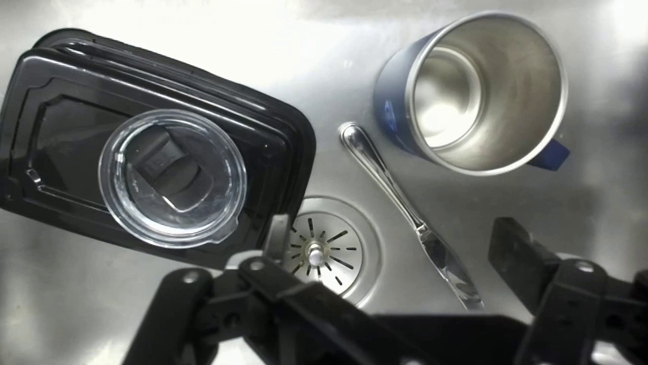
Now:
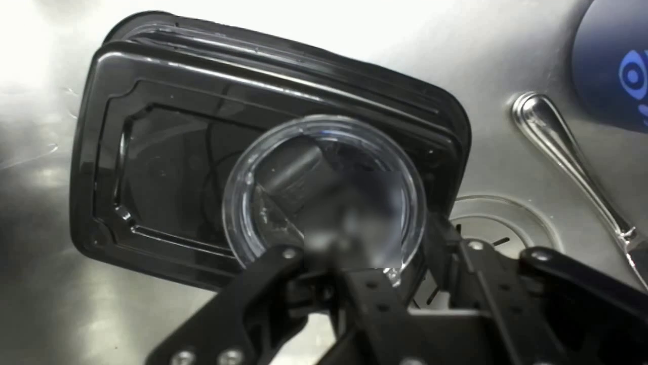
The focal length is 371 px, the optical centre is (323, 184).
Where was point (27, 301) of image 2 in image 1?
out of view
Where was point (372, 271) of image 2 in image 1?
on the gripper
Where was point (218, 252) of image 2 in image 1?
[103, 211]
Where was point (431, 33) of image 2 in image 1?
[285, 74]
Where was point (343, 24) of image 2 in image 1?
[223, 59]
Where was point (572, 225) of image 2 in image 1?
[384, 222]
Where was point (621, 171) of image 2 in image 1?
[416, 184]
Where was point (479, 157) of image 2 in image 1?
[318, 165]
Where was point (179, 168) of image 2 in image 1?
[79, 145]
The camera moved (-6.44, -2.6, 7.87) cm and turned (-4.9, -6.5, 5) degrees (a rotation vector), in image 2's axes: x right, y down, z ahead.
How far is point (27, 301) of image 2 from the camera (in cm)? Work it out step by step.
Same point in image 1: out of view, so can't triangulate
Depth by eye ≈ 21.9 cm
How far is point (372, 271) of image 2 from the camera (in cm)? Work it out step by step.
Same point in image 1: it moves with the camera, so can't triangulate
Depth by eye ≈ 10.5 cm
